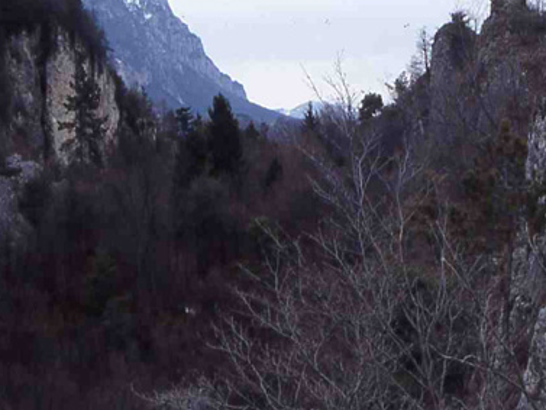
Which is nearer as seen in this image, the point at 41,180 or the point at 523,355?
the point at 523,355

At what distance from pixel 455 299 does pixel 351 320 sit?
1412 millimetres

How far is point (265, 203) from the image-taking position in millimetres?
32327

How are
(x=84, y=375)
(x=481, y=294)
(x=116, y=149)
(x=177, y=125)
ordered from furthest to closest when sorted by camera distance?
(x=177, y=125)
(x=116, y=149)
(x=84, y=375)
(x=481, y=294)

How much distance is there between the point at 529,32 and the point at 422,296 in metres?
18.4

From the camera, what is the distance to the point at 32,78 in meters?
45.5

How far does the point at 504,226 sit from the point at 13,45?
3721 cm

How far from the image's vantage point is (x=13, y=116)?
43525 millimetres

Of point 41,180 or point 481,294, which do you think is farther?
point 41,180

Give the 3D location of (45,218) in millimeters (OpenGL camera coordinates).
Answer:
(-8276, -511, -31353)

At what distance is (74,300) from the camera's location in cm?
2945

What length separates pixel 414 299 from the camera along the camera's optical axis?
976 centimetres

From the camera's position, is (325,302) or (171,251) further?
(171,251)

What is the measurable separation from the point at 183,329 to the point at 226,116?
11.0 m

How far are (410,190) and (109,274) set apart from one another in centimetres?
1492

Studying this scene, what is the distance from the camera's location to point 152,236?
102 feet

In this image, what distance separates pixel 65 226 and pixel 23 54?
681 inches

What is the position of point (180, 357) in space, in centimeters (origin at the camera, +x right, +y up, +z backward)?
(-287, -478, -2605)

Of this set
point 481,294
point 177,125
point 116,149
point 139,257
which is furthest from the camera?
point 177,125

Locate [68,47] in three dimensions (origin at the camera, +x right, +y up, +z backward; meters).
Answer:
(-11.22, 8.74, -47.73)

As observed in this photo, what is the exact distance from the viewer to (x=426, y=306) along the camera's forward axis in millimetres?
11081

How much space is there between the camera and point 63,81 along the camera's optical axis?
4697 centimetres

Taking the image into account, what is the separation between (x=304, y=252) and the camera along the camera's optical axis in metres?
23.7
